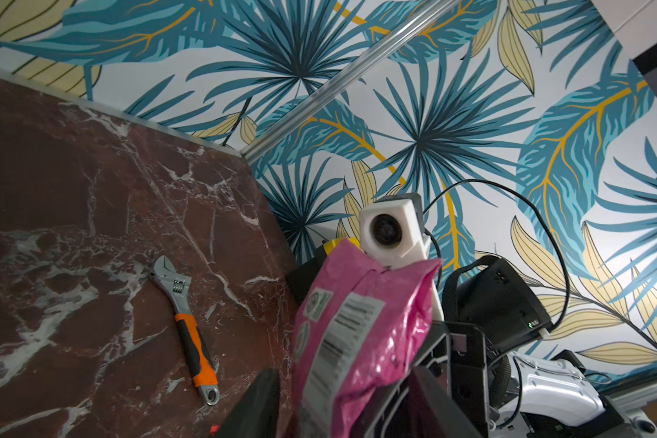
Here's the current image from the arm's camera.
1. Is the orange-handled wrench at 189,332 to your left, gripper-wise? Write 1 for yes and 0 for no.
1
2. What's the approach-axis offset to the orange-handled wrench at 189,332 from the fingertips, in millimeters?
197 millimeters in the pointing direction.
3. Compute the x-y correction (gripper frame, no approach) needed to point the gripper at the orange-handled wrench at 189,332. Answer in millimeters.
Shift 208 millimeters to the left and 191 millimeters down.
